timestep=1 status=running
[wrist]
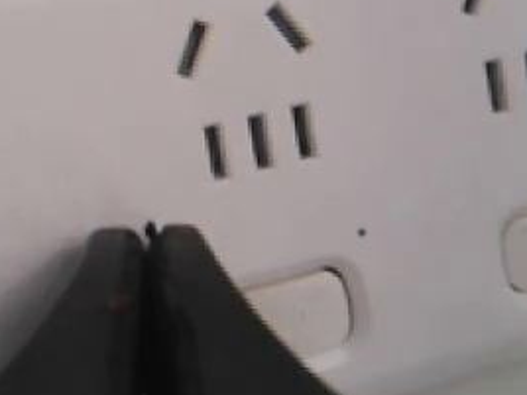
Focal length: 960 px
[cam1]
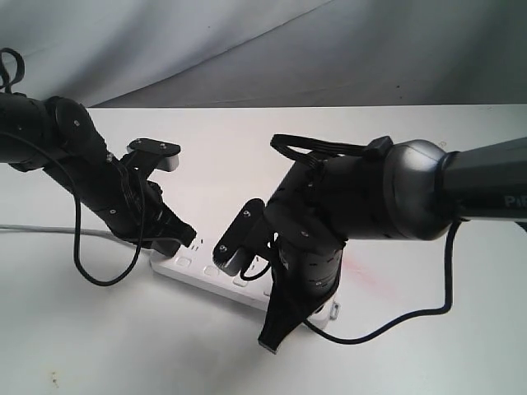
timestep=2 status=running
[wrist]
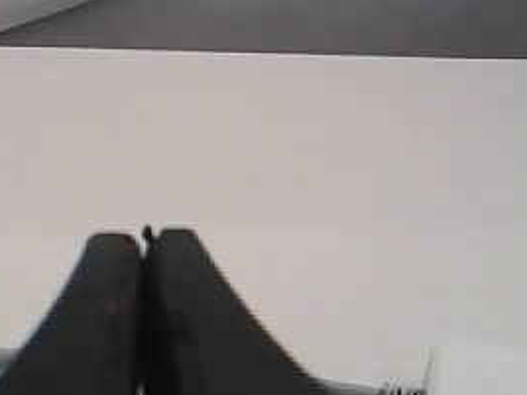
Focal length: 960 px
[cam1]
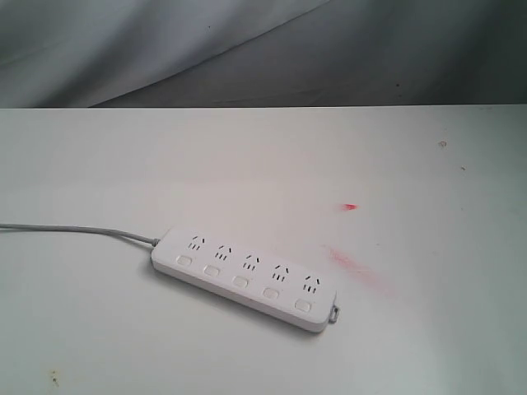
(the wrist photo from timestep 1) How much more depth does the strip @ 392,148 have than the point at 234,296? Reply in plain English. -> Subtracting the depth of the point at 234,296 from that of the strip @ 392,148 gives 3.8 cm.
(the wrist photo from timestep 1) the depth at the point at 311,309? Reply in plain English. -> Measured from the camera, the point at 311,309 is 13.7 cm away.
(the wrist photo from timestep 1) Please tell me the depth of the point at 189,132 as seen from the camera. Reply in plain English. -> The point at 189,132 is at a depth of 12.7 cm.
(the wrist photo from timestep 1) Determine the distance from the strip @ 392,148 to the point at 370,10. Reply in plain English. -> The distance separating the strip @ 392,148 and the point at 370,10 is roughly 1.9 cm.
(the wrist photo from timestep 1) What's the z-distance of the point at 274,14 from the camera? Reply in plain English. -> The camera sees the point at 274,14 at a depth of 12.9 cm.
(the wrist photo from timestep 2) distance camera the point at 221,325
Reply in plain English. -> The range from the camera to the point at 221,325 is 9.4 cm.
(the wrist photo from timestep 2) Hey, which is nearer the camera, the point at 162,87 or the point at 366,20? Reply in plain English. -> Of the point at 366,20 and the point at 162,87, the one nearer the lens is the point at 162,87.
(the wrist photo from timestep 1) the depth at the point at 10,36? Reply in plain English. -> The distance between the lens and the point at 10,36 is 11.8 cm.
